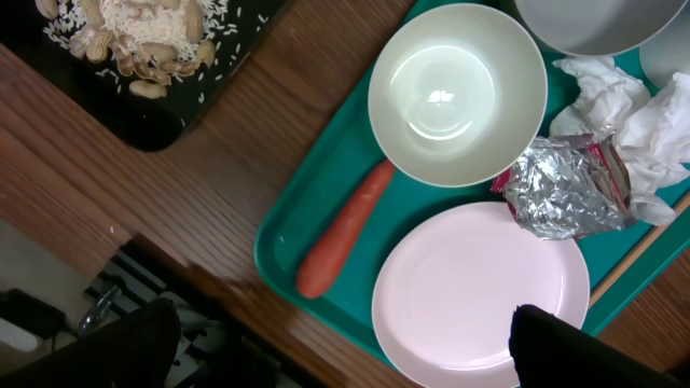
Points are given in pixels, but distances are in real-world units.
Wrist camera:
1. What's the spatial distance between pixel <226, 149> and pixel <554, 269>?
30.2 cm
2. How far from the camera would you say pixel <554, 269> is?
30.7 cm
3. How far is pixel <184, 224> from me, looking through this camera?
30.5 cm
